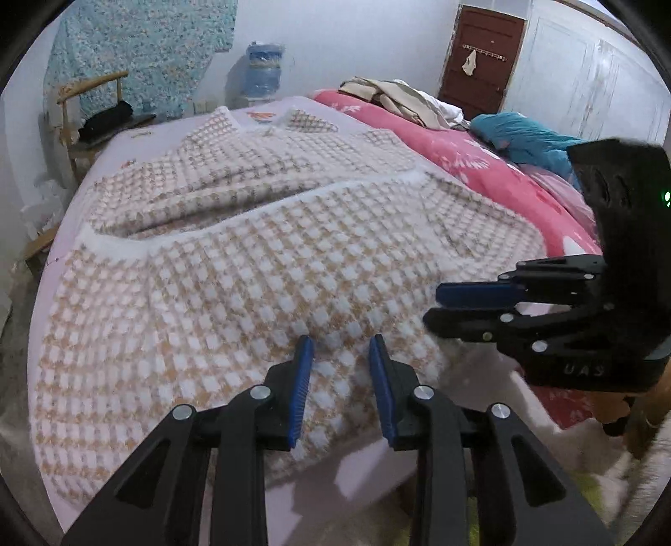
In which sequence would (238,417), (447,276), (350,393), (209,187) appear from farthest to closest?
(209,187) → (447,276) → (350,393) → (238,417)

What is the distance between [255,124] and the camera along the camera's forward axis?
1.466 feet

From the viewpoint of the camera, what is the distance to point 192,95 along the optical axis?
1156mm

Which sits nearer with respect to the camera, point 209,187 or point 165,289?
point 165,289

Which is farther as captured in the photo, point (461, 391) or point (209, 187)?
point (209, 187)

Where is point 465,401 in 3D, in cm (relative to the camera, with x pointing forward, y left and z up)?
(13.4, -8.0, -7.3)

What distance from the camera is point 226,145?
9.71 inches

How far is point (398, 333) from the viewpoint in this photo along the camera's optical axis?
0.140m

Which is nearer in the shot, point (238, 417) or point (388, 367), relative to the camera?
point (238, 417)

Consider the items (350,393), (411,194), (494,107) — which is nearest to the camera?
(350,393)

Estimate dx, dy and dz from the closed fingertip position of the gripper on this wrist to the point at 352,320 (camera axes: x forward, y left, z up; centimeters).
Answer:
(0.5, -0.9, 1.5)

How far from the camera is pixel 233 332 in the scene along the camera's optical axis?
0.125 m

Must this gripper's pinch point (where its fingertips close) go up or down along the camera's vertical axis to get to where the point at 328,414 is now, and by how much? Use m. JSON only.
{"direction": "down", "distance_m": 0.027}

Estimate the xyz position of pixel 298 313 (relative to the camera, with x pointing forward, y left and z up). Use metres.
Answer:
(0.131, 0.019, -0.015)

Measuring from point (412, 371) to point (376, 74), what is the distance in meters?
2.473

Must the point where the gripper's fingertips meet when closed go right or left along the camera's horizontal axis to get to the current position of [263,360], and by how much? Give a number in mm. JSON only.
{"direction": "left", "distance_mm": 36}

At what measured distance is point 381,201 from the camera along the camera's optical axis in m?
0.194

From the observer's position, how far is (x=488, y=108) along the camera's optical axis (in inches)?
74.18

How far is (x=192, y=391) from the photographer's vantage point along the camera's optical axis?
3.92 inches

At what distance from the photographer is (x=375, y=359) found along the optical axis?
103 mm

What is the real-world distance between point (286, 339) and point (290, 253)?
0.167ft

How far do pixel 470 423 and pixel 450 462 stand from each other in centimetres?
2.0

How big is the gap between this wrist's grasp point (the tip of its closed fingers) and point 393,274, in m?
0.060

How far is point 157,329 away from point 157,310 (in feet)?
0.043

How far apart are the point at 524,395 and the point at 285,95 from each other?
1970mm

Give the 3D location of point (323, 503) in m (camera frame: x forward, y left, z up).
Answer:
(0.089, 0.006, -0.104)

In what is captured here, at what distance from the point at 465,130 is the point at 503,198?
0.726 m
